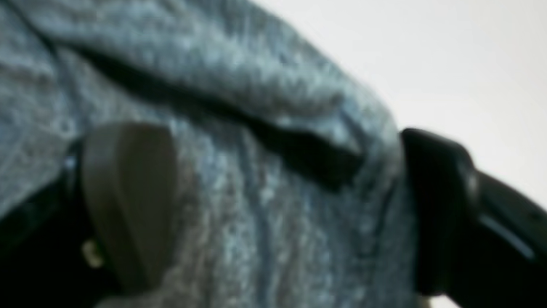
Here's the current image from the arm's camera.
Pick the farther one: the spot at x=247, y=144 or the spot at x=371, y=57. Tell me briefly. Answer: My answer is the spot at x=371, y=57.
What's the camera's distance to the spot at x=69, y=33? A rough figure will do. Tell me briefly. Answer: 0.11 metres, roughly.
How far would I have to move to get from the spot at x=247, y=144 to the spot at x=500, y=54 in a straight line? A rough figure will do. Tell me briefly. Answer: About 0.09 metres apart.
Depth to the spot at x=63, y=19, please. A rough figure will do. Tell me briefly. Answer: It's about 0.11 metres away.
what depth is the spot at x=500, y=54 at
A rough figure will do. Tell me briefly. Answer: 0.13 metres, roughly.
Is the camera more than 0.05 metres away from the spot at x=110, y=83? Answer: Yes
